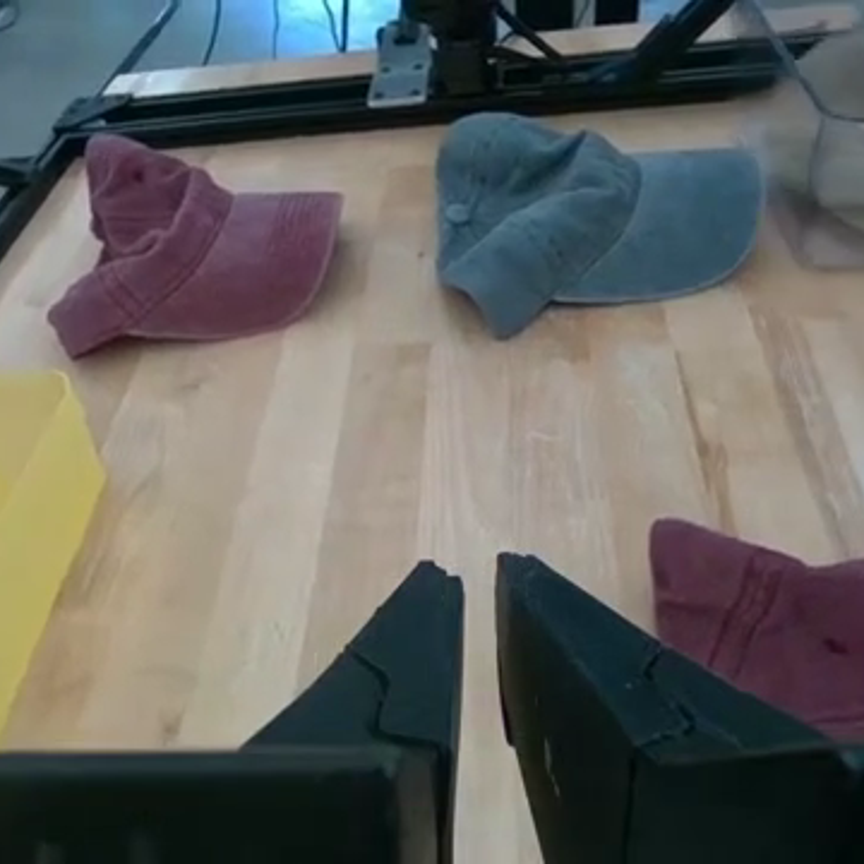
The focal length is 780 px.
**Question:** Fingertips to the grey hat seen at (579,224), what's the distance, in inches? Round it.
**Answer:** 16 inches

